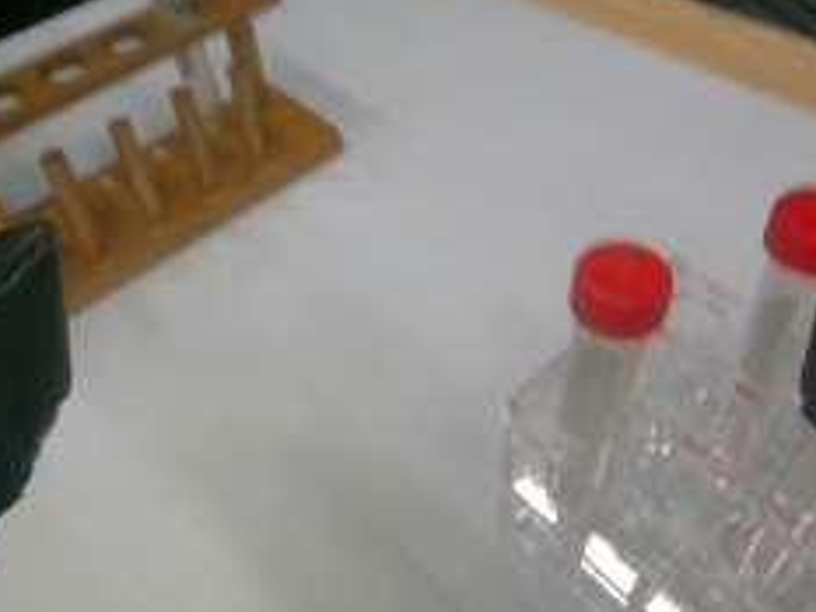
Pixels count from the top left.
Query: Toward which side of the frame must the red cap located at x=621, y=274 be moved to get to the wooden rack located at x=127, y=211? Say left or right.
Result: left
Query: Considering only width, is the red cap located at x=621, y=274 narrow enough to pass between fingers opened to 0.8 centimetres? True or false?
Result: false
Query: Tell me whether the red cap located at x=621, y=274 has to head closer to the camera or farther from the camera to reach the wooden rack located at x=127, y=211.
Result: farther
